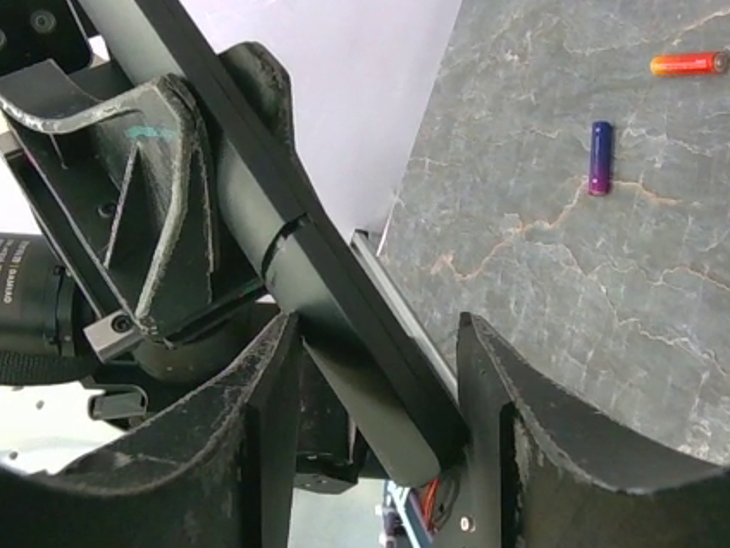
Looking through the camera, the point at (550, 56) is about 0.454 m away.
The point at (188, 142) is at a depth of 0.135 m.
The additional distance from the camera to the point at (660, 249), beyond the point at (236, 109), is 0.192 m.
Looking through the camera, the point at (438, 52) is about 0.679 m away.
